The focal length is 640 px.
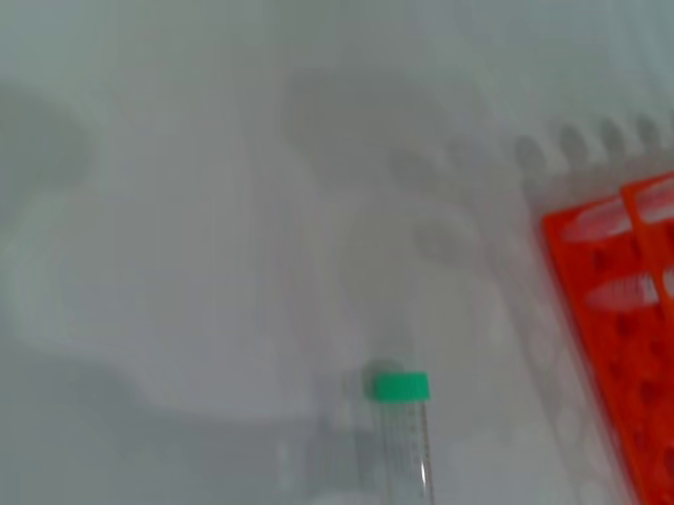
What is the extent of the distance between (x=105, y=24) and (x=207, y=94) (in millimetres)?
49

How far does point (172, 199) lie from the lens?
10.44 inches

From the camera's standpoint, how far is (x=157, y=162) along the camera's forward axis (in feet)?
0.872

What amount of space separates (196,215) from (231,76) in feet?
0.228

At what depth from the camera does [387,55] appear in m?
0.343

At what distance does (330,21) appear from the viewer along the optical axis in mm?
329

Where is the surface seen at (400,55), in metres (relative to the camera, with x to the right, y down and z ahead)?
(0.038, -0.108, 0.348)

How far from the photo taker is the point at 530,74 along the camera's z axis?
401 millimetres

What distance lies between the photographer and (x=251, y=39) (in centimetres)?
30.2

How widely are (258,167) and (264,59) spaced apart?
54 millimetres

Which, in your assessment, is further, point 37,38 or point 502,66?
point 502,66

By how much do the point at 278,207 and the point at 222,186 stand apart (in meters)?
0.027

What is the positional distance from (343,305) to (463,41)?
18.4 cm

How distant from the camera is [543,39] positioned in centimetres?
40.9

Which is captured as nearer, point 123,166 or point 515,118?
point 123,166

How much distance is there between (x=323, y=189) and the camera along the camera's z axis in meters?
0.304

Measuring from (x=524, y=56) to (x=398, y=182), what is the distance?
0.469 feet

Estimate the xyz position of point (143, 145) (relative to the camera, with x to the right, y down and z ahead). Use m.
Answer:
(-0.076, -0.045, 0.264)

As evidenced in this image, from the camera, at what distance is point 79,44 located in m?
0.261

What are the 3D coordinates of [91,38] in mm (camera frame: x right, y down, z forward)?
(-97, -89, 264)

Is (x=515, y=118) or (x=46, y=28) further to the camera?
(x=515, y=118)
